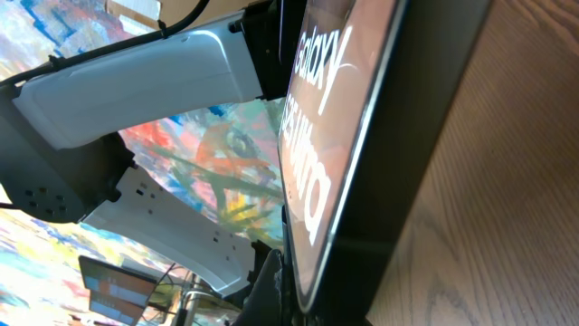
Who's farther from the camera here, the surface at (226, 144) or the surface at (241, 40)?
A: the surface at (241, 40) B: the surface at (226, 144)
B: the surface at (226, 144)

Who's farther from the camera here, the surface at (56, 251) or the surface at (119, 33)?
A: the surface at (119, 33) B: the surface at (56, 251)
B: the surface at (56, 251)

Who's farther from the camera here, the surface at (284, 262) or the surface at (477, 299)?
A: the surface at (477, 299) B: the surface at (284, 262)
A: the surface at (477, 299)

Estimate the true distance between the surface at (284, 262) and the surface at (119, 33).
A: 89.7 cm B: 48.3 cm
A: 89.7 cm

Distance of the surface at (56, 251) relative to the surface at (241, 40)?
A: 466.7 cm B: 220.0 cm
B: 220.0 cm

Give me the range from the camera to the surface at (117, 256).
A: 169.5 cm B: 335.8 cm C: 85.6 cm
A: 169.5 cm

